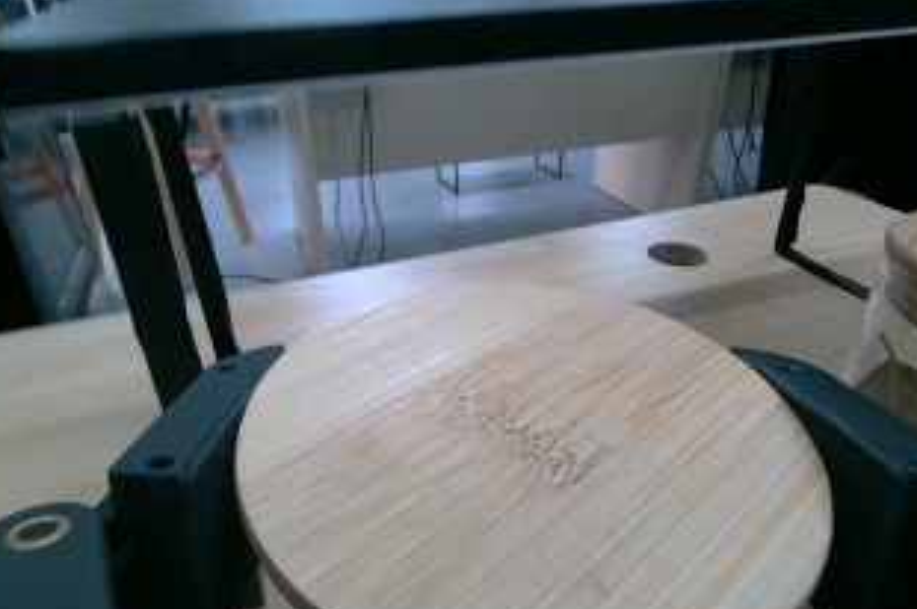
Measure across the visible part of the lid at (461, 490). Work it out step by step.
True size ≈ 6.5 cm
Edge pixels: (241, 490), (826, 490)
Apparent size = 826 - 241 = 585 px
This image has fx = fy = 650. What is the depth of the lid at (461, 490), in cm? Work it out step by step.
Depth = focal length · true size / apparent size = 650 · 6.5 / 585 = 7.2 cm
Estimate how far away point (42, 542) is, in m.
0.062
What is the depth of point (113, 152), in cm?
18.8
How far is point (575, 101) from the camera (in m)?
1.696
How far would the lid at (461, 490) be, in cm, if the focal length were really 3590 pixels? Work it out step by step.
Depth = focal length · true size / apparent size = 3590 · 6.5 / 585 = 39.9 cm
